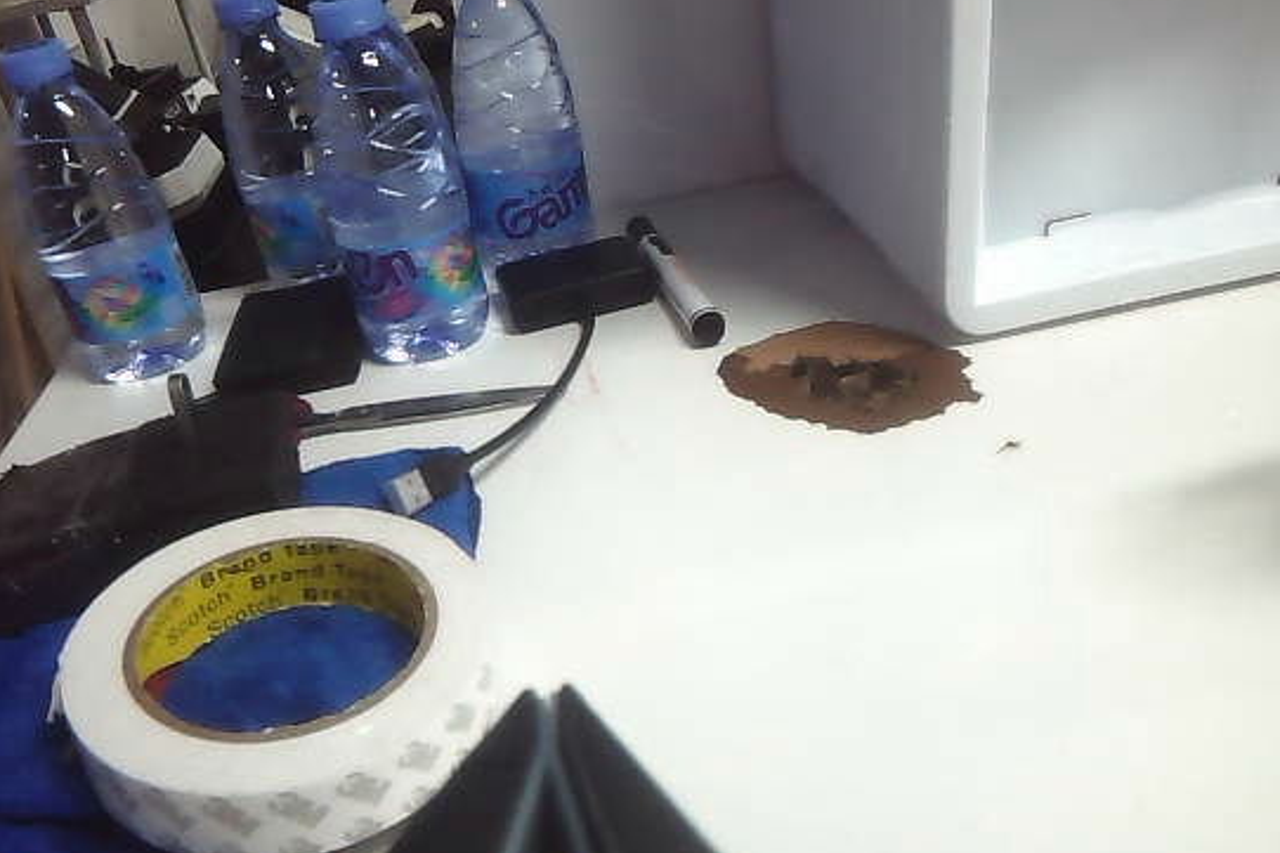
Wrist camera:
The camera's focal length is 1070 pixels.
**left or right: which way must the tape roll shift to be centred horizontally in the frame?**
right

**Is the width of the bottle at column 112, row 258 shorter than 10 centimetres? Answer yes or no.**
yes

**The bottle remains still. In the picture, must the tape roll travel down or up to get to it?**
up

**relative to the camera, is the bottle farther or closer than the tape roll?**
farther

